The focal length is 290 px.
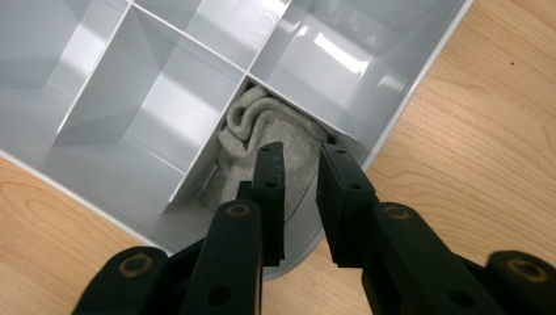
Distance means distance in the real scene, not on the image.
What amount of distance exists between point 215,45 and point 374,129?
11.8 cm

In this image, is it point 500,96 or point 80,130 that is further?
point 500,96

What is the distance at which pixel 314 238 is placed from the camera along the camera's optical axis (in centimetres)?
9.3

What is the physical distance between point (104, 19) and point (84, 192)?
128mm

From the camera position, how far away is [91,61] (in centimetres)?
18.3

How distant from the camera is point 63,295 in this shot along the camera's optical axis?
0.646ft

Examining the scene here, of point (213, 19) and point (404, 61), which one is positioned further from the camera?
point (213, 19)

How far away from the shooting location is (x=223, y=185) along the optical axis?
16.6cm

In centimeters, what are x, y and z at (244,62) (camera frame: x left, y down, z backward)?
(2.1, -6.0, -18.1)

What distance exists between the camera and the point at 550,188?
0.184 metres

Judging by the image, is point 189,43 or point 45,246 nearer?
point 189,43

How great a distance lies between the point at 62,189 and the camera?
4.29 inches

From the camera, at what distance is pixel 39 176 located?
0.109 m

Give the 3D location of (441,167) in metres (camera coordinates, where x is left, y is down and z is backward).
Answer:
(-0.106, 0.007, -0.184)

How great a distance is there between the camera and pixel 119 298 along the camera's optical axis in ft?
0.158

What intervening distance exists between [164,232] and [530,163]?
0.222m

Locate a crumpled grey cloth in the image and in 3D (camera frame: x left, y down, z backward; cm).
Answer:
[262,124], at (0.7, -1.6, -14.1)

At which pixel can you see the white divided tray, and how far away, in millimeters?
(189, 40), 136 millimeters
